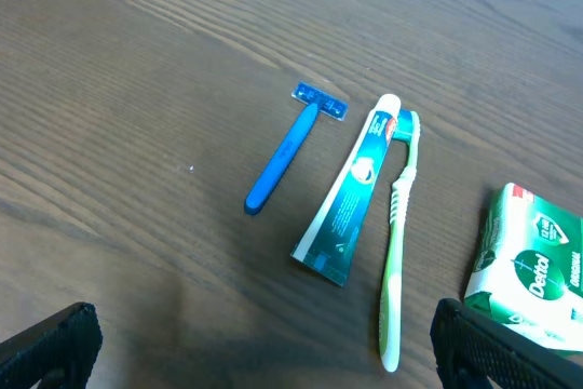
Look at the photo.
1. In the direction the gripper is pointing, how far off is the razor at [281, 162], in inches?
about 5.6 in
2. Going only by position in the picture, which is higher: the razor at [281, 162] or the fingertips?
the razor at [281, 162]
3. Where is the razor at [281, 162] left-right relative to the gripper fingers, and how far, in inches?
right: 0.6 in
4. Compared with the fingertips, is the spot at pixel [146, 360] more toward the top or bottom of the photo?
bottom
